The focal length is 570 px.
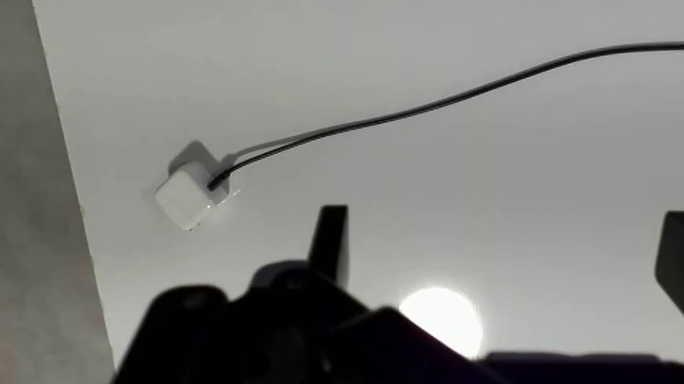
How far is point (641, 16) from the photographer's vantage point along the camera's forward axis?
1.232 feet

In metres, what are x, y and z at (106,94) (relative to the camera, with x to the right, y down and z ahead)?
(-0.207, -0.087, 0.531)

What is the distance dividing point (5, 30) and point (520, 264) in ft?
1.635

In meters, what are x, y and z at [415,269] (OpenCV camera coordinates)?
(0.063, 0.067, 0.491)

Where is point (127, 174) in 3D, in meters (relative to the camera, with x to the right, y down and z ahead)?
(-0.195, -0.017, 0.552)

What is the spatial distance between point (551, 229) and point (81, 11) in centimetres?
43.5

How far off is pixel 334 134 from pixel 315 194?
0.057m

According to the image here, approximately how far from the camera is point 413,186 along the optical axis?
1.535 feet

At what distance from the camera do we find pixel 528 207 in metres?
0.443

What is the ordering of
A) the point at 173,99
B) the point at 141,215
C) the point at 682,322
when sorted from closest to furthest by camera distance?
the point at 682,322 < the point at 173,99 < the point at 141,215

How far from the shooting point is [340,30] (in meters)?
0.446

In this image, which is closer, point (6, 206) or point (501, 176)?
point (501, 176)

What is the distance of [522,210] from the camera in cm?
44.5

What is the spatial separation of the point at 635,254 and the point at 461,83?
19.1 cm

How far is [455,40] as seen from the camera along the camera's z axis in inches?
16.59

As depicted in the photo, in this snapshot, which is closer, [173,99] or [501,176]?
[501,176]

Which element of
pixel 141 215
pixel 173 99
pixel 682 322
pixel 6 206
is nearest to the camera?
pixel 682 322

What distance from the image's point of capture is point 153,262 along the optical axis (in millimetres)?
576

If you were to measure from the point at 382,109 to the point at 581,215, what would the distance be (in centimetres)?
17.7

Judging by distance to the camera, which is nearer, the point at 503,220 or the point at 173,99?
the point at 503,220

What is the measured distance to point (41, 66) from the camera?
546mm

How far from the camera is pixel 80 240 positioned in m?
0.599

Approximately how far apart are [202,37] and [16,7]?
18.0 cm
